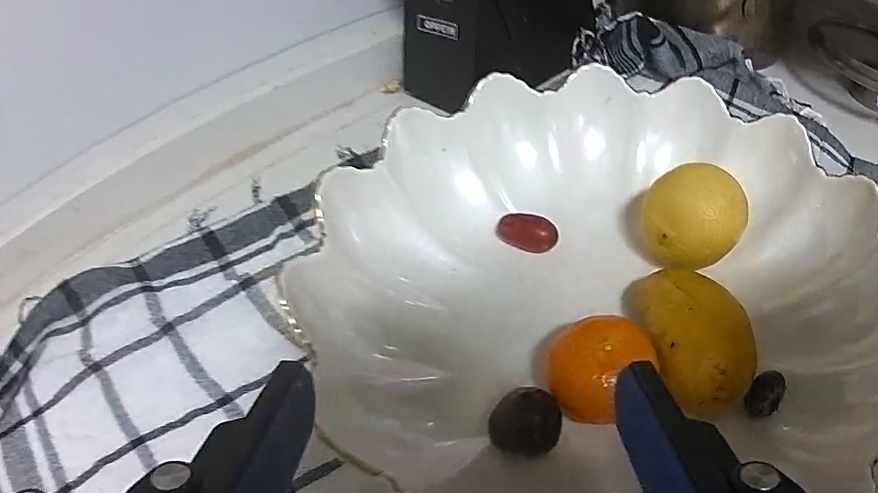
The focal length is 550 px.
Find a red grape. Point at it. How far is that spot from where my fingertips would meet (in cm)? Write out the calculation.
Where the fingertips would meet: at (463, 371), depth ≈ 13.1 cm
Red grape: at (527, 231), depth ≈ 28.9 cm
Forward = object depth − fingertip depth = 28.9 − 13.1 = 15.8 cm
Right of the fingertips ≈ 3.4 cm
Down from the fingertips ≈ -3.3 cm
Total distance = √(forward² + right² + down²) = √(15.8² + 3.4² + (-3.3)²) = 16.5 cm
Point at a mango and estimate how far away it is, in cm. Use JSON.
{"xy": [700, 340], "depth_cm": 20.4}
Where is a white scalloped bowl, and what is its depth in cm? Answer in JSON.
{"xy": [435, 194], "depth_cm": 29.6}
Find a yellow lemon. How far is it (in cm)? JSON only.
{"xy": [693, 202], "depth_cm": 24.8}
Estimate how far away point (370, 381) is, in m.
0.209
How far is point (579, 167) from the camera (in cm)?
31.9
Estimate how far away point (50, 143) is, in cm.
29.9
